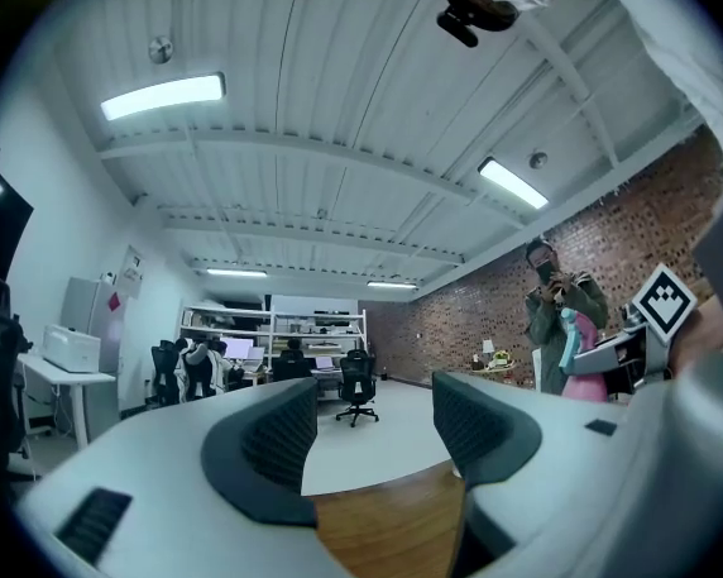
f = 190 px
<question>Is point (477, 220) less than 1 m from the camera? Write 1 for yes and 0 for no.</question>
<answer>0</answer>
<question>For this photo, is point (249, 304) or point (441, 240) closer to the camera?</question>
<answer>point (441, 240)</answer>
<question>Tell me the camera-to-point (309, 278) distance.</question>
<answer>roughly 4.19 m</answer>
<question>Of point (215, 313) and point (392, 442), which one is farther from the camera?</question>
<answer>point (215, 313)</answer>
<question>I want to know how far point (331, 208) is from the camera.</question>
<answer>roughly 2.45 m</answer>
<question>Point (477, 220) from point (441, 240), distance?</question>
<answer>roughly 0.74 m</answer>
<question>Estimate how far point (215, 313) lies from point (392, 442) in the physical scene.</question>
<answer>roughly 3.83 m</answer>
